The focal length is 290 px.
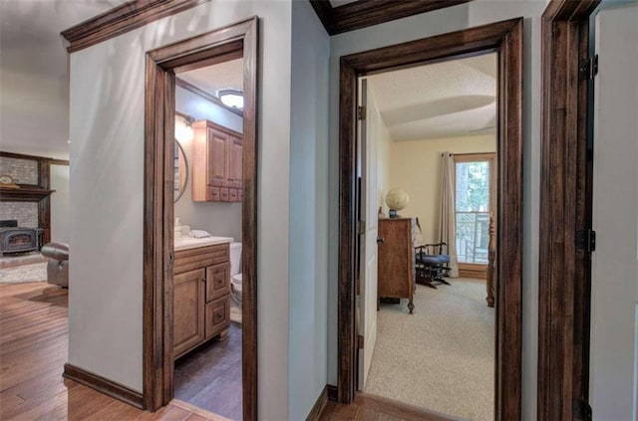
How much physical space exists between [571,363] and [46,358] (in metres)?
3.37

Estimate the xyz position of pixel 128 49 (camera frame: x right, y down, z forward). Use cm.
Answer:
(-114, -97, 173)

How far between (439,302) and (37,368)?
3876 millimetres

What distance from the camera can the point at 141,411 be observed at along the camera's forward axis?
5.35 ft

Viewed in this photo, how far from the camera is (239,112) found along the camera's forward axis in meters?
3.55

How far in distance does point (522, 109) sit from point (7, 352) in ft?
12.8

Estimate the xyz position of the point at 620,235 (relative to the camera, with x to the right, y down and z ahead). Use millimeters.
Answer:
(1195, 99, 1143)

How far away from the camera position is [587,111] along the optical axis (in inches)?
48.3

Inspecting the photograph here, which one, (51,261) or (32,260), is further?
(32,260)

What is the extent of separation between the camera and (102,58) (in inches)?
71.4

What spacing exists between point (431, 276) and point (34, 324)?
4.89 meters

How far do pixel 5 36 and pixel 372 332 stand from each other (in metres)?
3.45

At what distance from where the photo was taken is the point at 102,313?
1.80 meters

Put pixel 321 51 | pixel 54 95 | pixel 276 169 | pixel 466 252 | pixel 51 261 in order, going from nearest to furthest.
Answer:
pixel 276 169 < pixel 321 51 < pixel 54 95 < pixel 51 261 < pixel 466 252

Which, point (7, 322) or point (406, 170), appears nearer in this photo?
point (7, 322)

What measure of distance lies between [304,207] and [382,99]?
7.49 feet

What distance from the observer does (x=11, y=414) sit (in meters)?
1.61

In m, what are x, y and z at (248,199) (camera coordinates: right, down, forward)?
(-0.33, -0.05, 1.33)

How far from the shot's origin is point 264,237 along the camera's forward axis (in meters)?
1.33

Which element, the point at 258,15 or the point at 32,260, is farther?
the point at 32,260

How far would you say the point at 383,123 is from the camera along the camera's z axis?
4.14 meters

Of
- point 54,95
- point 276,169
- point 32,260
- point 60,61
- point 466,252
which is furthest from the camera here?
point 32,260

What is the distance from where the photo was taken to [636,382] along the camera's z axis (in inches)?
45.6
